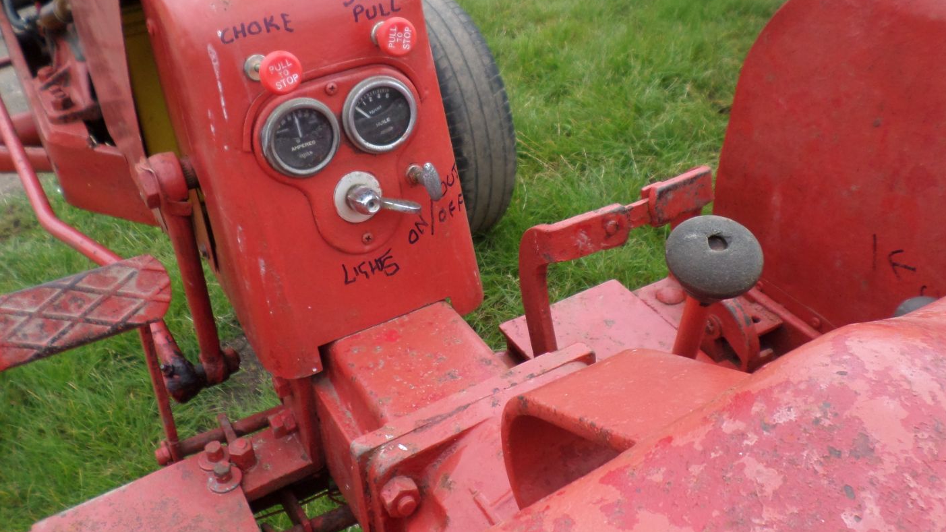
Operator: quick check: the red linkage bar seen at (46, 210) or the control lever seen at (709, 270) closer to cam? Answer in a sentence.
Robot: The control lever is the nearer one.
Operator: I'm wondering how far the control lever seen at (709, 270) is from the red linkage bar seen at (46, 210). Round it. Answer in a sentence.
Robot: I get 0.7m.
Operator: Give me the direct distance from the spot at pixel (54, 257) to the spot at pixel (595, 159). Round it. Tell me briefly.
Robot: About 0.8m apart.
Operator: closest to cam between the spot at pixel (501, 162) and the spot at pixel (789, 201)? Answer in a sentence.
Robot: Pretty sure it's the spot at pixel (789, 201).
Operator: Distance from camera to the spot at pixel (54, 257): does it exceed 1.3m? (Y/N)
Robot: Y
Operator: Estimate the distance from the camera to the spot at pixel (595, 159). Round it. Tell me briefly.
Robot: Approximately 1.9m.
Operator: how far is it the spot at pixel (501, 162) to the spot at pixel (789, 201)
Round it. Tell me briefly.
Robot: 0.4m
